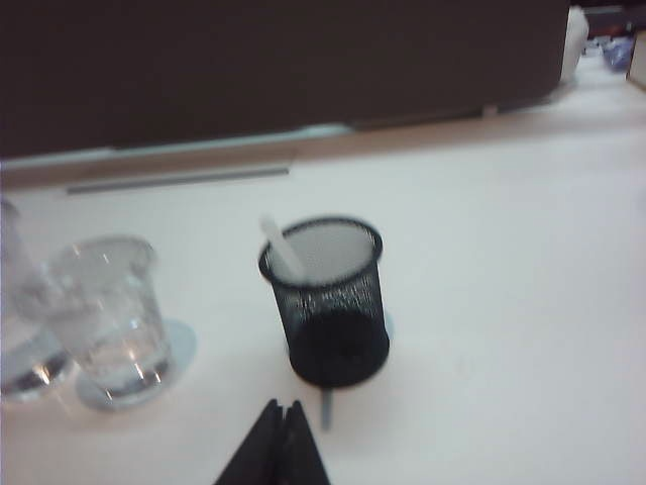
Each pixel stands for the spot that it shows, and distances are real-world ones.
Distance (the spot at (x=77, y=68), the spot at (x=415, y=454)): 776 mm
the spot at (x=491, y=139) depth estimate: 690 mm
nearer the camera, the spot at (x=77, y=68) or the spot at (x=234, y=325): The spot at (x=234, y=325)
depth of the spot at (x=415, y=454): 300 mm
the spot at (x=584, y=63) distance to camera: 934 mm
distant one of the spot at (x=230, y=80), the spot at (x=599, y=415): The spot at (x=230, y=80)
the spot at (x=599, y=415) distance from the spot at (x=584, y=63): 859 mm
